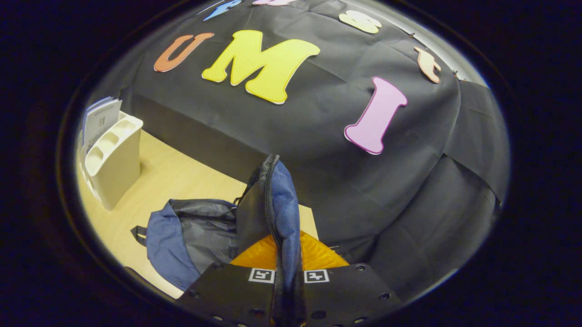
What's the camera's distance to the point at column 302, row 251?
0.102 meters.
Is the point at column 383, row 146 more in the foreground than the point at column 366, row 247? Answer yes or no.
Yes.
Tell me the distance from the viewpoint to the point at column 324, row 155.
0.490 meters.
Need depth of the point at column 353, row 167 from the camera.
0.500 meters.
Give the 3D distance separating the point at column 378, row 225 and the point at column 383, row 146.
0.427 meters.
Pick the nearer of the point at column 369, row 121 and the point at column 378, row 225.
The point at column 369, row 121.
